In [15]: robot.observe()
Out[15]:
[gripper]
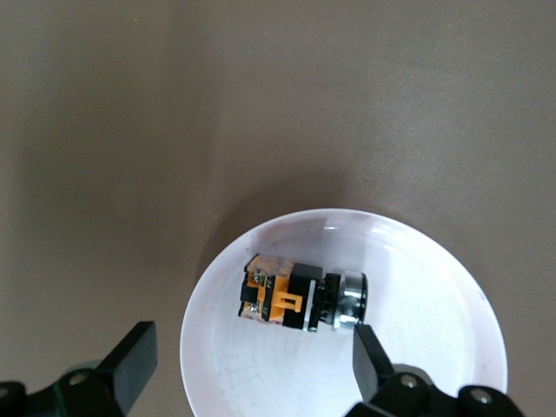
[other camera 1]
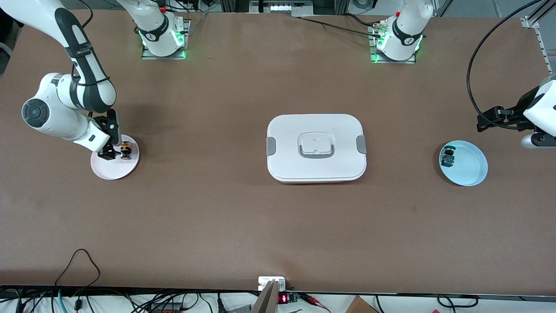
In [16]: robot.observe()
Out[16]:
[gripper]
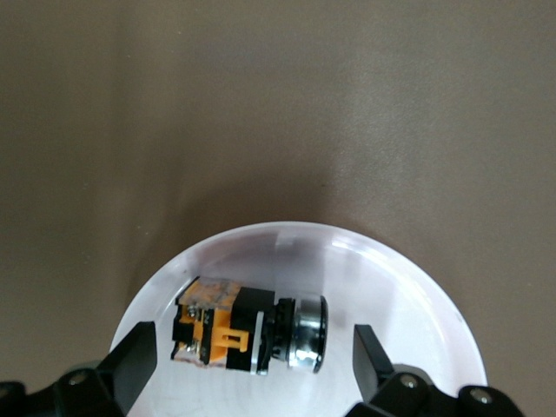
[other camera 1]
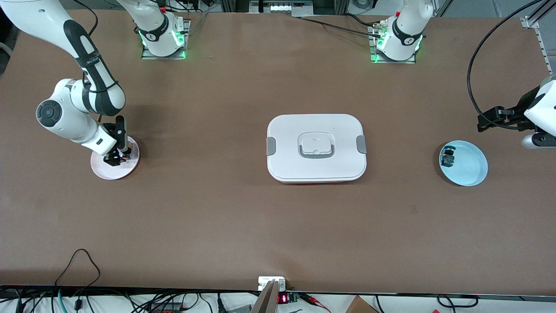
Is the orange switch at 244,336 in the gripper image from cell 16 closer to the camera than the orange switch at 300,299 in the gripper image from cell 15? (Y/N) Y
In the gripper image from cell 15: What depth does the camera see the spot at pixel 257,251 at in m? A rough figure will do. 0.20m
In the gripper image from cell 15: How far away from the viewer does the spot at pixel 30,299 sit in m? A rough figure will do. 0.24m
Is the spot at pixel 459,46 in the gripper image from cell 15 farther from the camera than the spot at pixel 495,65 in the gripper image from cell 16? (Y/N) Y
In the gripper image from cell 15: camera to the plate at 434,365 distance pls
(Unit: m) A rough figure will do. 0.20m
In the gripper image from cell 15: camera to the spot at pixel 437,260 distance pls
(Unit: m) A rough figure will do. 0.19m
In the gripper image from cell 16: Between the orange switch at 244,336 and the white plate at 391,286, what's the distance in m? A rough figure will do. 0.07m
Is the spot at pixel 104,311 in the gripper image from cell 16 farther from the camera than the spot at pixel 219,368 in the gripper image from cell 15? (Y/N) N
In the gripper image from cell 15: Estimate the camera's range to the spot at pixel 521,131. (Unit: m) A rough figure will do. 0.18m
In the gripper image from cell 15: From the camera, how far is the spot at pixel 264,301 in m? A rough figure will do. 0.18m
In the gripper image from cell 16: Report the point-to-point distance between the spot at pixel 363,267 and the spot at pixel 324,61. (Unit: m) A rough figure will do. 0.10m
